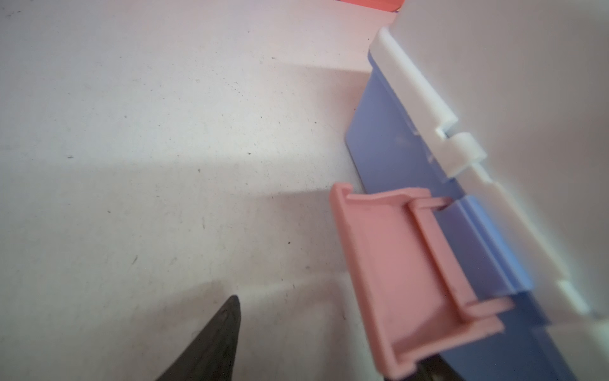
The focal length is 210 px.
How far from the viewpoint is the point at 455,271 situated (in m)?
0.07

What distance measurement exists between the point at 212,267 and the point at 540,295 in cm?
13.0

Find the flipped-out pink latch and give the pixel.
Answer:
[405, 264]

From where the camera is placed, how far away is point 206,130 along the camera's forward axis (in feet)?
0.53

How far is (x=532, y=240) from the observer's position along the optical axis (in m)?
0.06

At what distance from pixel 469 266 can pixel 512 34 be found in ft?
0.24

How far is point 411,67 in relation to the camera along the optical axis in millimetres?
105

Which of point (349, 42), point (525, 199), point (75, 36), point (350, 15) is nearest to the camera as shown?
point (525, 199)

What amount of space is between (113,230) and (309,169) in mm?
121

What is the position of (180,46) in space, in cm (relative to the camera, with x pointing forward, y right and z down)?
(21.0, -12.6, -13.0)

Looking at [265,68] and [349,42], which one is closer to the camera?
[265,68]

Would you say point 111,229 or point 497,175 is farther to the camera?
point 111,229

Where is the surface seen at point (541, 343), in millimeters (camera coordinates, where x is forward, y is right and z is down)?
(64, 70, 44)

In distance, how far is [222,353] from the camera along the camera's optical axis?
0.08 metres

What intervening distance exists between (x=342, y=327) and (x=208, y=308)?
0.224 feet

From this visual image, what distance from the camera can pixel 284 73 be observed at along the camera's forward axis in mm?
227

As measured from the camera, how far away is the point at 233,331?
0.09 meters

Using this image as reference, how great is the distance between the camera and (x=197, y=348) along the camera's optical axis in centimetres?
6.5
